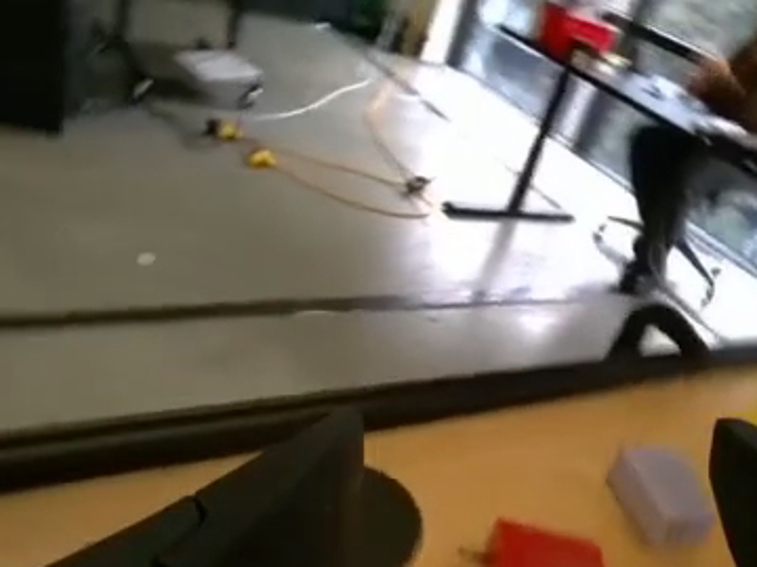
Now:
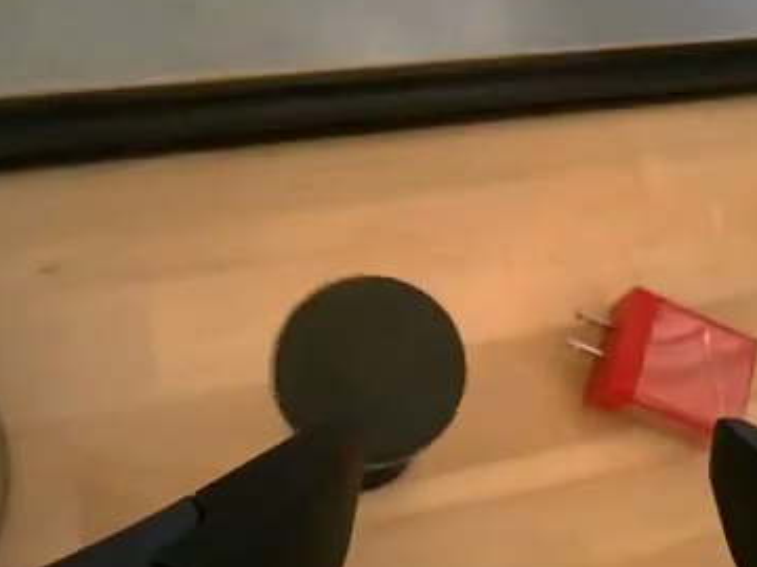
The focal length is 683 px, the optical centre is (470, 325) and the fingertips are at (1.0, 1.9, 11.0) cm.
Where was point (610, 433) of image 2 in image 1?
out of view
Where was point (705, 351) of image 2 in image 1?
[565, 559]
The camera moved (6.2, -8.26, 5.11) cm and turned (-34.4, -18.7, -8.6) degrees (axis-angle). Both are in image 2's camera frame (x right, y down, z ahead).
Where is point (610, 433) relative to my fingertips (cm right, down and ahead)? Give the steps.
Same point in image 1: out of view, so can't triangulate
Depth by eye ≈ 27.1 cm
Right of the camera = (x - centre x) · depth / focal length = (610 - 470) · 27.1 / 683 = 5.6 cm
Down from the camera = (y - centre y) · depth / focal length = (433 - 325) · 27.1 / 683 = 4.3 cm
From the fingertips = (right, down, depth) - fingertips = (5.6, 4.3, 27.1) - (1.0, 1.9, 11.0) = (4.6, 2.4, 16.1) cm
Is that point where the fingertips would close? no
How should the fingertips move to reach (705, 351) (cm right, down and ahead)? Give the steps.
Same point in image 1: (565, 559)
Lens distortion: small
Corrected for the turn = (565, 559) rotated by (34.4, 18.7, 8.6) degrees = (804, 167)
Parallax in y = 167 - 351 = -184 px
Pixels from centre = 167 - 325 = -158 px
Depth = (focal length · move down - pixels from centre · move ahead) / parallax = (683 · (-8.26) - (-158) · 5.11) / (-184) = (-5641.58 - (-807.38)) / (-184) = -4834.2 / (-184) = 26.3 cm
Right of the camera = (x - centre x) · depth / focal length = (705 - 470) · 26.3 / 683 = 9.0 cm
Down from the camera = (y - centre y) · depth / focal length = (351 - 325) · 26.3 / 683 = 1.0 cm
From the fingertips = (right, down, depth) - fingertips = (9.0, 1.0, 26.3) - (1.0, 1.9, 11.0) = (8.0, -0.9, 15.3) cm
Is that point where the fingertips would close? no
